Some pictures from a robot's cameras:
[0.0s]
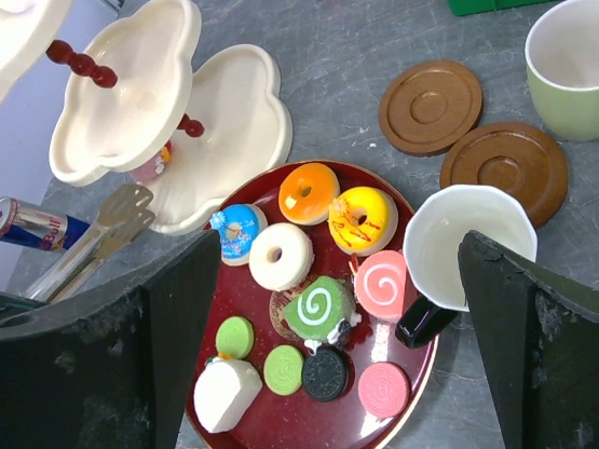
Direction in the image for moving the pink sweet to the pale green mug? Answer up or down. Up
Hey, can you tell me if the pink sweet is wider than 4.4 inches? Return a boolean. False
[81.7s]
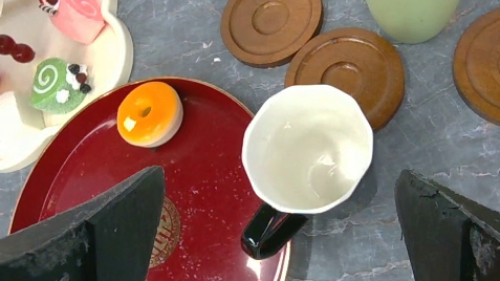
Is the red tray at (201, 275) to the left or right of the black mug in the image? Left
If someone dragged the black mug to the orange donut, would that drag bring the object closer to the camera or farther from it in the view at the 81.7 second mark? Farther
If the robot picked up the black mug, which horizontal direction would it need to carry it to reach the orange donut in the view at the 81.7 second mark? Left
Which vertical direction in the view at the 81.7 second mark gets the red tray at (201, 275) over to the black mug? Up
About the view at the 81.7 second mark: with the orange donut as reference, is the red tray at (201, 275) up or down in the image Down
